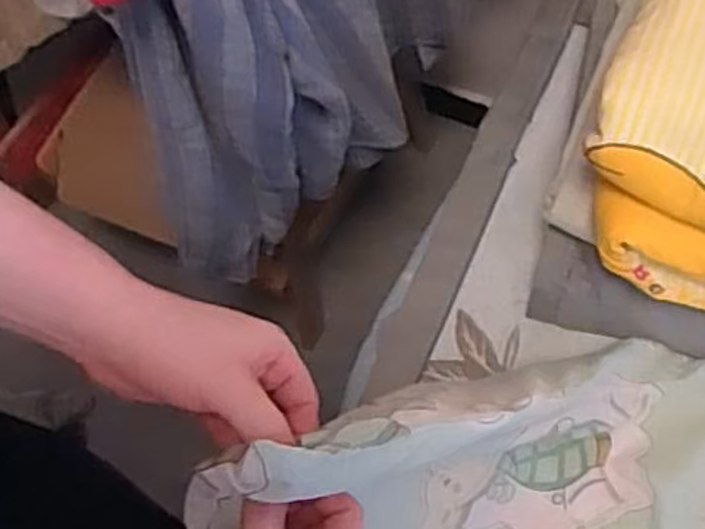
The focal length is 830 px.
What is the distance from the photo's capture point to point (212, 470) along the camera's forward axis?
0.456 m

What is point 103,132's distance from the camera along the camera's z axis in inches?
52.72

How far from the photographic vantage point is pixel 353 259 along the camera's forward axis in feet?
4.808

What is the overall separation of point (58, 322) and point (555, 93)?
675mm

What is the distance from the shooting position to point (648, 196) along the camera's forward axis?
0.638 meters

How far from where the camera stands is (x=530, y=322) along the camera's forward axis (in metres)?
0.853

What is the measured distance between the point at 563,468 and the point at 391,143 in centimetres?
40.8

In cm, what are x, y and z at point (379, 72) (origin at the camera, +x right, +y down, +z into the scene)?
(3.2, -18.9, 85.0)

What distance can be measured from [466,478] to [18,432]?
348mm

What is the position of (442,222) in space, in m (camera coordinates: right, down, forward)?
(0.102, -0.046, 0.918)

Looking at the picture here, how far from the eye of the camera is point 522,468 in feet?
2.579

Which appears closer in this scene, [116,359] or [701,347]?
[116,359]

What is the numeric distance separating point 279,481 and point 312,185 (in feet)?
1.714

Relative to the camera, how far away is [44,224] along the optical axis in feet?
1.414

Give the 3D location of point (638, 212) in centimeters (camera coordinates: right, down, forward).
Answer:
(23.2, -4.3, 64.9)

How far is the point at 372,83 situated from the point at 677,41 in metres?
0.327

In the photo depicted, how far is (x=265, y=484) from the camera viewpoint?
42.0cm

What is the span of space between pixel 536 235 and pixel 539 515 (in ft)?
0.962

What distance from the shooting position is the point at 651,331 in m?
0.816
